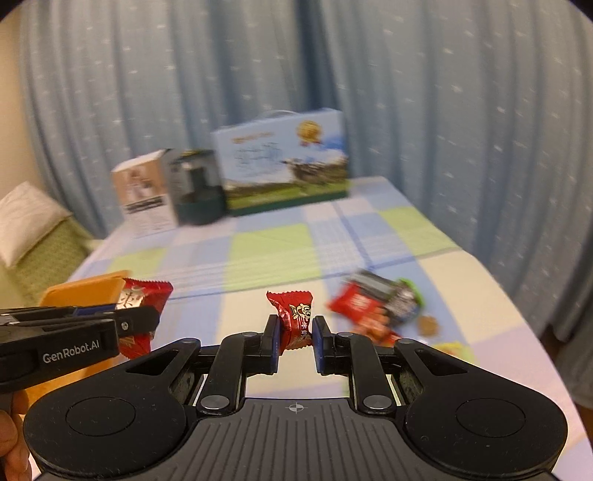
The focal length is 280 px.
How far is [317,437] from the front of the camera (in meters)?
0.046

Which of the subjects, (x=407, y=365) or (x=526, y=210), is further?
(x=526, y=210)

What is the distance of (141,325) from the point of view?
16.6 cm

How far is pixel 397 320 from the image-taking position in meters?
0.291

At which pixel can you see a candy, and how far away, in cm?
(295, 321), 14.1 cm

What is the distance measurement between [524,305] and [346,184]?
0.951 meters

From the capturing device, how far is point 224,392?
0.060 meters

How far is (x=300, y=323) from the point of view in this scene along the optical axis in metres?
0.140

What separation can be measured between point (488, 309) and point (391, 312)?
5.81 inches

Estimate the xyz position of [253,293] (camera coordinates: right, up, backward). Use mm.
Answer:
(-62, -54, -401)

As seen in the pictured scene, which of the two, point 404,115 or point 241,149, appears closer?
point 241,149

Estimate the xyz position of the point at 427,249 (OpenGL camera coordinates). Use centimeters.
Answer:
(21.7, 1.1, -42.2)

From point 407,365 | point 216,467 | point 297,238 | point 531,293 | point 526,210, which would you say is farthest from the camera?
point 531,293

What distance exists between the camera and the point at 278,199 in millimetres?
618

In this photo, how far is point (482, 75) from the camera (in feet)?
1.681

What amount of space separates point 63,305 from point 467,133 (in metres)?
1.049

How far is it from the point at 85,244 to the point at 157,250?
94.4 cm

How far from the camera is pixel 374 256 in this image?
428 mm
